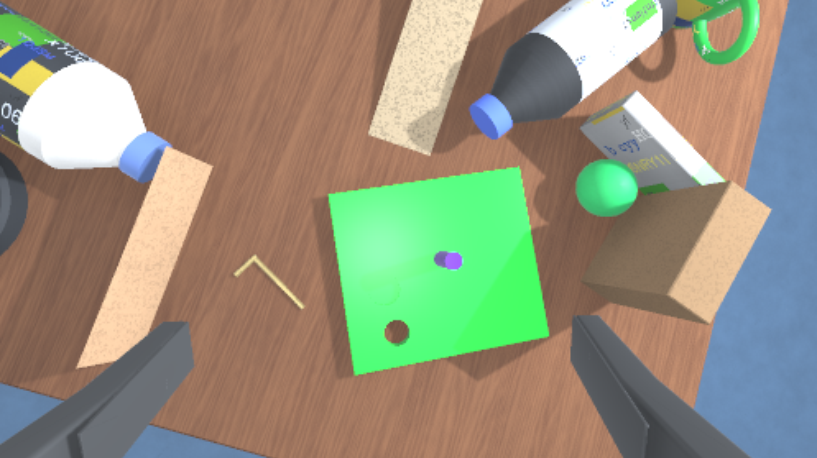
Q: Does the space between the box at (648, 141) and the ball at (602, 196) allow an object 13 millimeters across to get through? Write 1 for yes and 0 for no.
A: 0
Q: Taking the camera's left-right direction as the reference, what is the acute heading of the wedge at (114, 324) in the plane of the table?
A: 72°
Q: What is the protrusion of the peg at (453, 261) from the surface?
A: 44 millimeters
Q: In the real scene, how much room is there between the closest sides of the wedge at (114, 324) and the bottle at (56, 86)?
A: 5 millimeters
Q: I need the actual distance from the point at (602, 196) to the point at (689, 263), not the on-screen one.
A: 83 millimeters
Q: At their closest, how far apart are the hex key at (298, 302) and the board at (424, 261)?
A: 27 millimeters
